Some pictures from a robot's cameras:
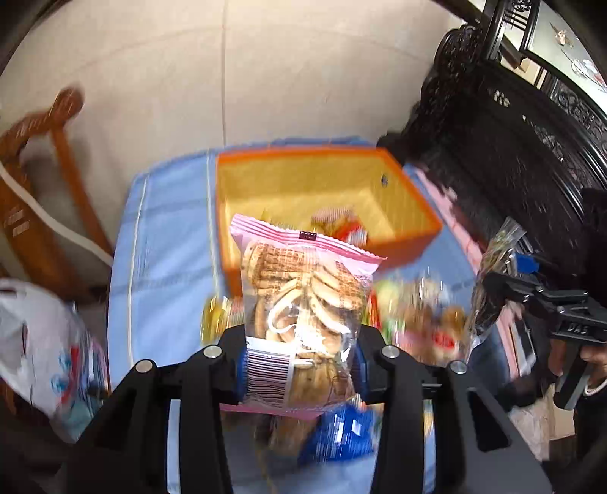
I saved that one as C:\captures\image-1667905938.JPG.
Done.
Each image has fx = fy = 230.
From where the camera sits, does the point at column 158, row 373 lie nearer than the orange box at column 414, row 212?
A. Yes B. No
A

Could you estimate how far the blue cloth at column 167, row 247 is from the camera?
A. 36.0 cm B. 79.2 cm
A

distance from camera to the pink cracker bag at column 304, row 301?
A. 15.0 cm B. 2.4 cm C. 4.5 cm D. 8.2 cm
D

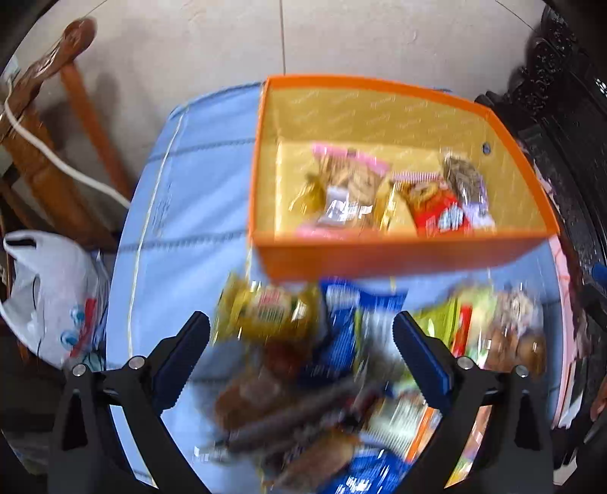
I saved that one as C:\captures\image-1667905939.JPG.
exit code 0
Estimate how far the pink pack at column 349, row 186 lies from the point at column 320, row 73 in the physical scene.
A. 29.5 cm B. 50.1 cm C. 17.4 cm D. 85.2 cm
A

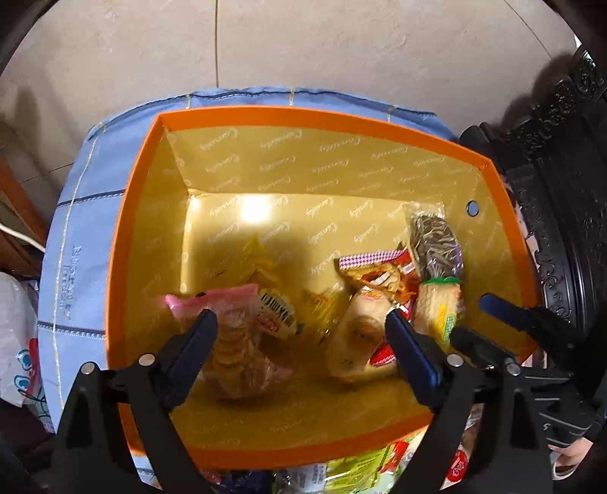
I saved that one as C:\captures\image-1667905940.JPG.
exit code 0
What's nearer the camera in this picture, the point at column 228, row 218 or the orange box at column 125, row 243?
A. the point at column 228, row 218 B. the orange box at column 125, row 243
B

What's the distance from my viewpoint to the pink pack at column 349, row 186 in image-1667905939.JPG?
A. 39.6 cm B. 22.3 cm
B

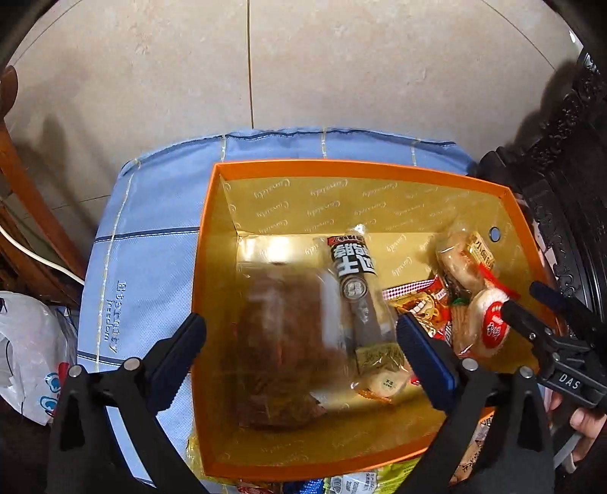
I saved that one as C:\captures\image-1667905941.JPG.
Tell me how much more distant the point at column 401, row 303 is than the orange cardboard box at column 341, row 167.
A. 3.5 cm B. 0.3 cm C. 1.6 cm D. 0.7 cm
A

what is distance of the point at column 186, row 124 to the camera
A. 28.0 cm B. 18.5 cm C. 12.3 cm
A

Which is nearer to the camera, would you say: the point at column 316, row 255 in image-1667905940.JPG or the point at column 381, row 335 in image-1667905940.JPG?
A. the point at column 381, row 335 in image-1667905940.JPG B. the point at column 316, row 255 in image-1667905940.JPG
A

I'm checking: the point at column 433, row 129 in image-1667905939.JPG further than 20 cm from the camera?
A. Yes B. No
A

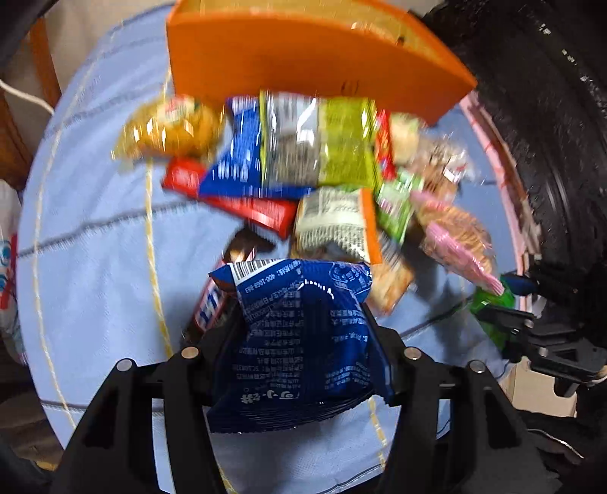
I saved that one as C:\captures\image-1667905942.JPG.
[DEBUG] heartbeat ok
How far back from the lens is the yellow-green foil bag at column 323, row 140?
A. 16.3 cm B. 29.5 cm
A

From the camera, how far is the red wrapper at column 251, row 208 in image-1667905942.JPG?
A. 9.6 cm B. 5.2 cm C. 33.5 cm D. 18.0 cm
D

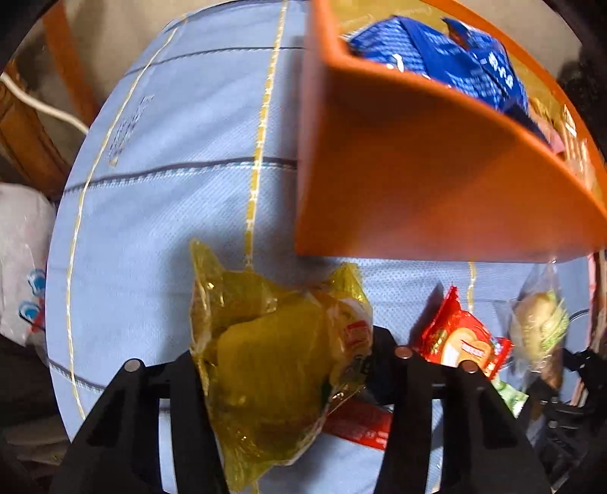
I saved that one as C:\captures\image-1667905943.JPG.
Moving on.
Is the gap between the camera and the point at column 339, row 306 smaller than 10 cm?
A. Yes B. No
A

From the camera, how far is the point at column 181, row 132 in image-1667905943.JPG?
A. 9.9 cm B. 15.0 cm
B

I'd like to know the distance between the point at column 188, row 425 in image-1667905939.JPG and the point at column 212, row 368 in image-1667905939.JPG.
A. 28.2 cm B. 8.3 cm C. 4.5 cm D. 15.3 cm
B

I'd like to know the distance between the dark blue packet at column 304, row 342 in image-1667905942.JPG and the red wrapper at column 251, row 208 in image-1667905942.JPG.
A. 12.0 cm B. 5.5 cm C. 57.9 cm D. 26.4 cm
A

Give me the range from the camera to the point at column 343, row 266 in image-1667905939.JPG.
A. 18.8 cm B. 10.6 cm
A

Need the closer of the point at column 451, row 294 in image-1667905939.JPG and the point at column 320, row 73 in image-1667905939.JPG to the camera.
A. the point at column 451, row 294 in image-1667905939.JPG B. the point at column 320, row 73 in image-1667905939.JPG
A

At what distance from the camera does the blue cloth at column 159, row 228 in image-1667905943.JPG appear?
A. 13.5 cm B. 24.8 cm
A

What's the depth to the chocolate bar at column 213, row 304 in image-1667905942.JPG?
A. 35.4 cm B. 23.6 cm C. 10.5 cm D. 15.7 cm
D

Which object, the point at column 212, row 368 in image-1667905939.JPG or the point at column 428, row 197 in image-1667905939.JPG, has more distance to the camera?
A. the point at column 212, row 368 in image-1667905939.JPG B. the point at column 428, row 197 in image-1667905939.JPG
B

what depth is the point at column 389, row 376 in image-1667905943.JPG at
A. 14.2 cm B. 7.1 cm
B

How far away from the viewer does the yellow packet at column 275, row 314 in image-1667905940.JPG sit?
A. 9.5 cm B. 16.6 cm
B

